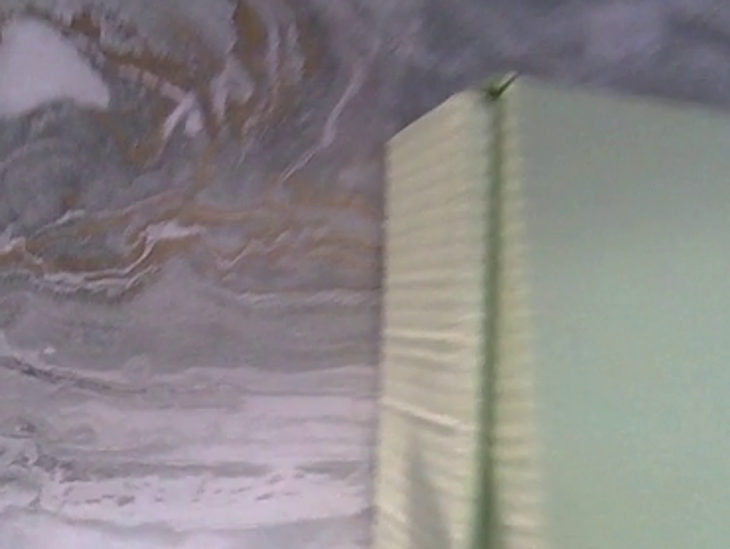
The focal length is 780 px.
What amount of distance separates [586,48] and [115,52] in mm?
108

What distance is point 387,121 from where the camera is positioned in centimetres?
17.0

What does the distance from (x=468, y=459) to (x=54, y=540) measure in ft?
0.27

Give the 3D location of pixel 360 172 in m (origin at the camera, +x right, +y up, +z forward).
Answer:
(-0.001, 0.021, 0.167)

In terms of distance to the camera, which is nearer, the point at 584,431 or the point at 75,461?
the point at 584,431

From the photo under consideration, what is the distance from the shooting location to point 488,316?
0.422 feet

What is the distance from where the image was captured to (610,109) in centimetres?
13.4

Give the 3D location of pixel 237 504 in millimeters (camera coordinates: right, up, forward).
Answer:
(-26, -47, 156)

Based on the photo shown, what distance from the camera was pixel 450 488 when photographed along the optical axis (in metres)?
0.13

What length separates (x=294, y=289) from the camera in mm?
162

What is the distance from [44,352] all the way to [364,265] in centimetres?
6.6

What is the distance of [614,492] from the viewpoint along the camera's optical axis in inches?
4.77

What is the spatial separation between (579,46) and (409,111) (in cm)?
4.8

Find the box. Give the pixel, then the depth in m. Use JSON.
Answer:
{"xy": [719, 376], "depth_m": 0.133}

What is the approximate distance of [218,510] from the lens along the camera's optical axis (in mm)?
154

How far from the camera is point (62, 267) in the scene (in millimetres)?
146

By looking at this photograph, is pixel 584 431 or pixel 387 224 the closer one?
pixel 584 431
